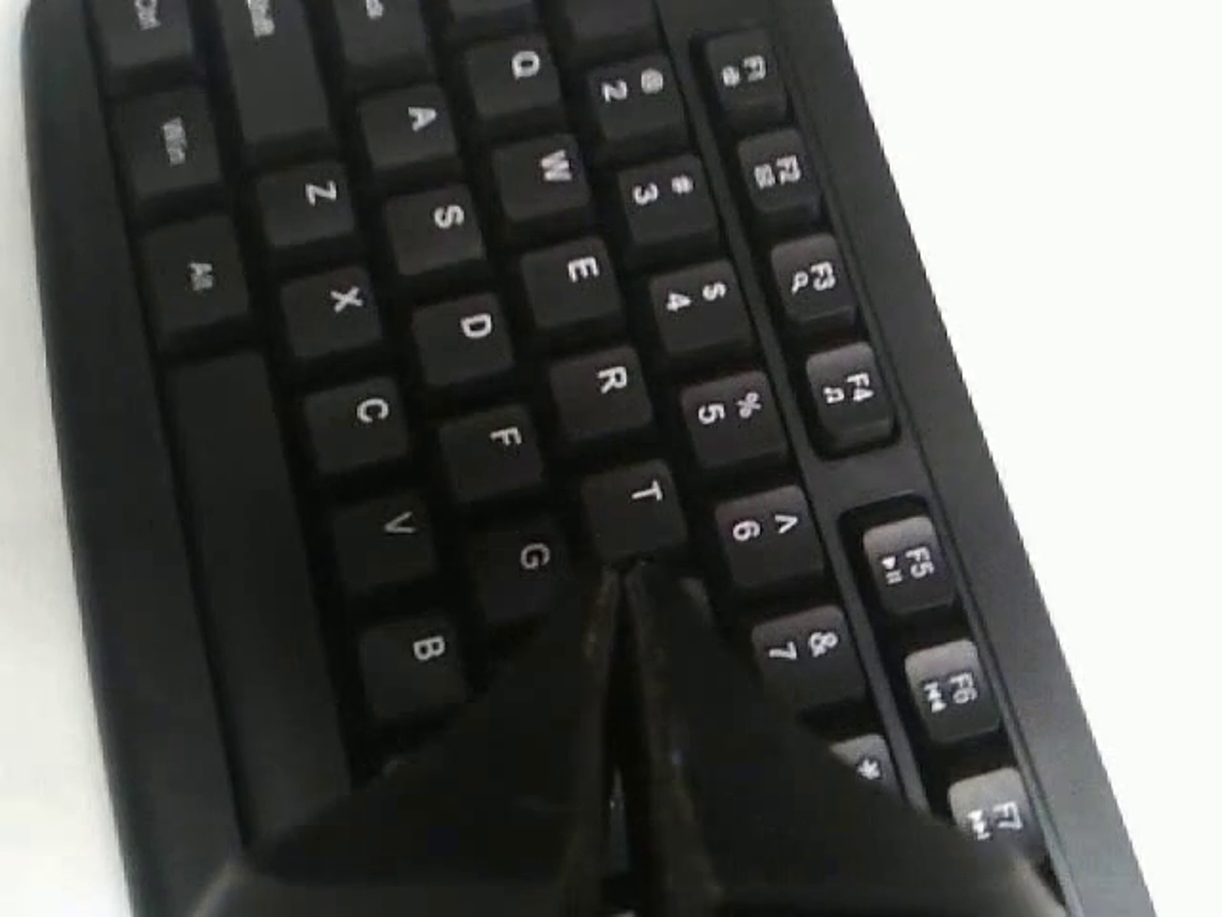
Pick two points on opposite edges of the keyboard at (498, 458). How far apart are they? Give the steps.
True size ≈ 14.7 cm
Edges: (62, 458), (988, 458)
Size in the image = 988 - 62 = 926 px
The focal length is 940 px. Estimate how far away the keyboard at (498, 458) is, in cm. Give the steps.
Depth = focal length × true size / size in the image = 940 × 14.7 / 926 = 14.9 cm
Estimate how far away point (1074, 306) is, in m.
0.171
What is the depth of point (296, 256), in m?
0.152
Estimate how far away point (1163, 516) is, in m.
0.166
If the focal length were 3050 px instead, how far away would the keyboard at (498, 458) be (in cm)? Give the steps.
Depth = focal length × true size / size in the image = 3050 × 14.7 / 926 = 48.4 cm
